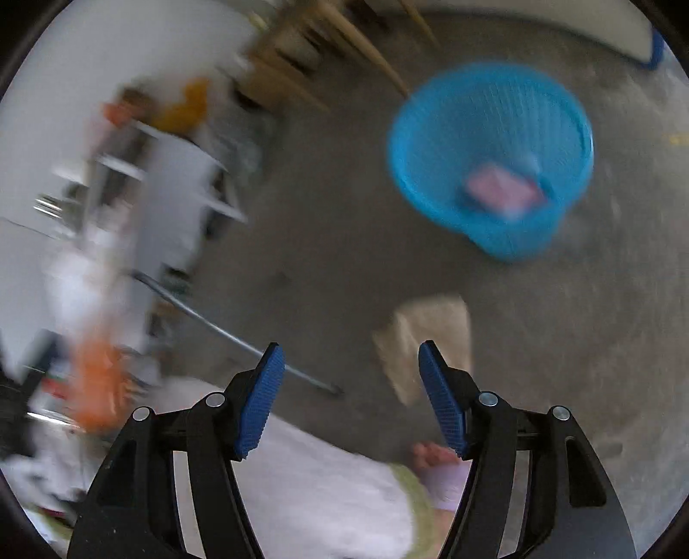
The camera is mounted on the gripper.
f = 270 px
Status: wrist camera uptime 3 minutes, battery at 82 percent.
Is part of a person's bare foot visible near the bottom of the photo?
Yes, it is.
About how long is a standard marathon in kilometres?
A standard marathon is about 42.2 kilometres long.
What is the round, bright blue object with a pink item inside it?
A plastic basket.
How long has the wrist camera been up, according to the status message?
The wrist camera has been up for 3 minutes.
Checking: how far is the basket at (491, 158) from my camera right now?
The scene depth at the basket at (491, 158) is 381 mm.
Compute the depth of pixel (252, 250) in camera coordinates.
Pixel (252, 250) is at a depth of 944 mm.
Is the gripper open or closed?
The gripper is open.
